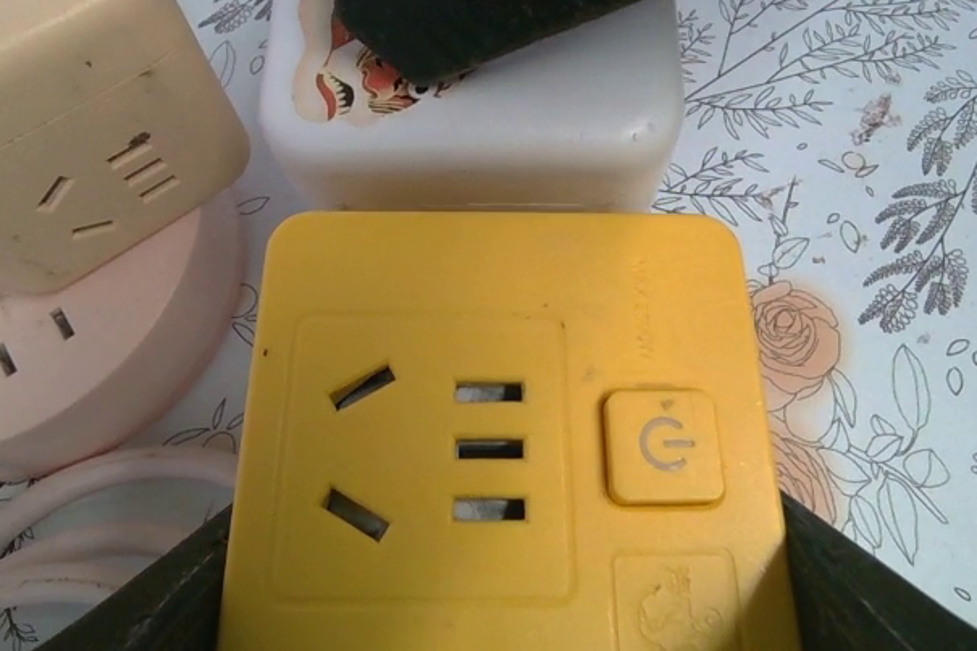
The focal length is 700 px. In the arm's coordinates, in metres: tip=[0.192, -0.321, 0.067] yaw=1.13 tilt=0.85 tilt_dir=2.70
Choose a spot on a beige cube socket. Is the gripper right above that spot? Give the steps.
Beige cube socket: pixel (20, 117)
Where the gripper would land: (505, 530)
Gap right in the image ≈ -0.074 m
Gap up in the image ≈ 0.059 m
Image right, in the arm's axes = (cos(yaw), sin(yaw)) = (cos(1.13), sin(1.13)) = (0.427, 0.904)
Image up, in the arm's axes = (-sin(yaw), cos(yaw)) = (-0.904, 0.427)
Move = gap right · image right + gap up · image up = -0.074 · (0.427, 0.904) + 0.059 · (-0.904, 0.427) = (-0.085, -0.042) m
New position = tip + move = (0.192, -0.321) + (-0.085, -0.042) = (0.107, -0.363) m
Distance to move = √((-0.085)² + (-0.042)²) = 0.095 m
Lined up (within 0.02 m)? 0.095 ≥ 0.02, so no
